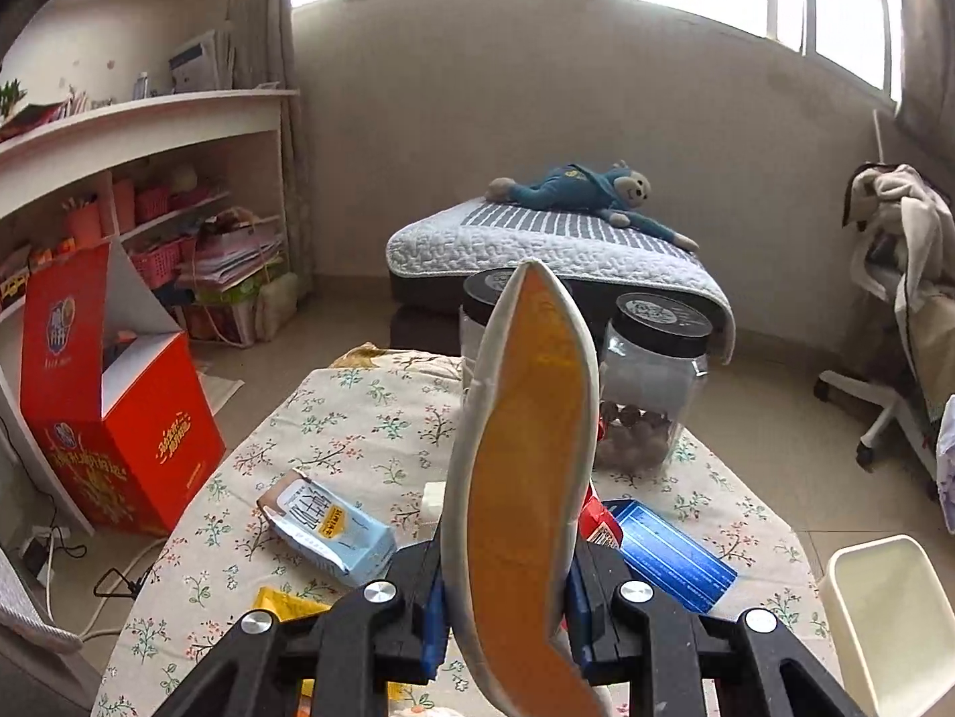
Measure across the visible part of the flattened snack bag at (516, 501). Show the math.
True span ~ 3.0 cm
Edge pixels: (443, 504), (583, 499)
Apparent span = sqrt((583 - 443)**2 + (504 - 499)**2) = 140 px
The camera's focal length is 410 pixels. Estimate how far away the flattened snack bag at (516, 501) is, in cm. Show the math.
Depth = focal length * true span / apparent span = 410 * 3.0 / 140 = 8.8 cm
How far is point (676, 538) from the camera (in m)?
0.292
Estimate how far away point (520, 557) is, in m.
0.085
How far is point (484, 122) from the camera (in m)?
0.936
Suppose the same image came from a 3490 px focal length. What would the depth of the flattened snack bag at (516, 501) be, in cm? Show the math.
Depth = focal length * true span / apparent span = 3490 * 3.0 / 140 = 74.8 cm
